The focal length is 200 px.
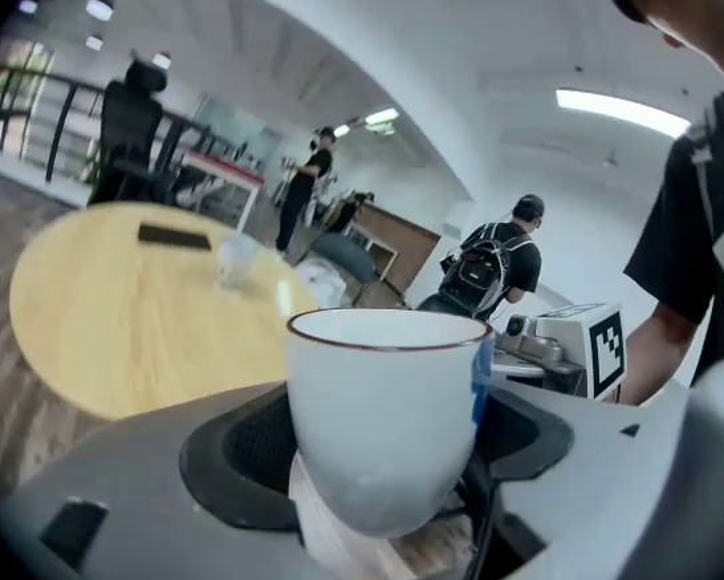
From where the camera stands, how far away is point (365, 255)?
1271 millimetres

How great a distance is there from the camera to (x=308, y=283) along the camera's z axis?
1.018 m

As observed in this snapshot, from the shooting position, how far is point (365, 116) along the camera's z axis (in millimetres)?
3240

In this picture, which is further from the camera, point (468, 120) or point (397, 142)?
point (397, 142)

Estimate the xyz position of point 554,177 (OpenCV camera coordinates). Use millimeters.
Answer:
(2606, -1559, 1775)

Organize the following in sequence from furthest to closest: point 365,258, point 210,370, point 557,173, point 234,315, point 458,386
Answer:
point 557,173 > point 365,258 > point 234,315 > point 210,370 > point 458,386

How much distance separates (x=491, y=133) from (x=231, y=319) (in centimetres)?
365.2

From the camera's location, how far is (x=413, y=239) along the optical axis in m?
3.554

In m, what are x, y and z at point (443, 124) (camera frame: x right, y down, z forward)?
(0.935, -2.013, 1.858)

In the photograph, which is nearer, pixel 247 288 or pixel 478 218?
pixel 247 288

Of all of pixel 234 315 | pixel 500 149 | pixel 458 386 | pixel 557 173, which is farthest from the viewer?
pixel 500 149

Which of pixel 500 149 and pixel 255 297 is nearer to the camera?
pixel 255 297

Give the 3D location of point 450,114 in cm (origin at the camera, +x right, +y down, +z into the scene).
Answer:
(102.1, -215.1, 180.7)

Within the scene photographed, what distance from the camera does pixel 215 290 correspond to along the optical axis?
336mm

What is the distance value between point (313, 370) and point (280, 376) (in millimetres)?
264

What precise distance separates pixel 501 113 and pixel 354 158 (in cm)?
381.9

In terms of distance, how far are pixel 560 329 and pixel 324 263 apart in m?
1.185

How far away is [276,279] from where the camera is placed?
0.504 metres

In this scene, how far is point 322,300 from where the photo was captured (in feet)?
3.329

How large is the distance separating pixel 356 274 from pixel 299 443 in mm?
1209

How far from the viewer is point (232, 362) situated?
0.244 m

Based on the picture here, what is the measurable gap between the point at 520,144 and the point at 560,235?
5.116ft

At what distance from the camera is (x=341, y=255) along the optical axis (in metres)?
1.237
